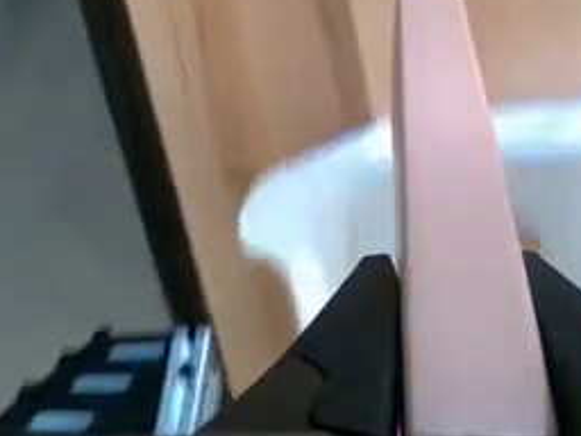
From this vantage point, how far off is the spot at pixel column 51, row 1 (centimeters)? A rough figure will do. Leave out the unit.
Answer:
134
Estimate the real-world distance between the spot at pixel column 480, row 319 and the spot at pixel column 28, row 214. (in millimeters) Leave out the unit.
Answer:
1582
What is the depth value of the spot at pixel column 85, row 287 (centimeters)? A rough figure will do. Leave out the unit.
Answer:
158
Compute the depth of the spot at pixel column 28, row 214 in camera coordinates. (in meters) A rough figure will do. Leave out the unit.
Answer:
1.56
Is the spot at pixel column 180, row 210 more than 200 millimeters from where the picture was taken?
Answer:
Yes.
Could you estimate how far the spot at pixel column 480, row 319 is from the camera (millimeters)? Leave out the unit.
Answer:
78
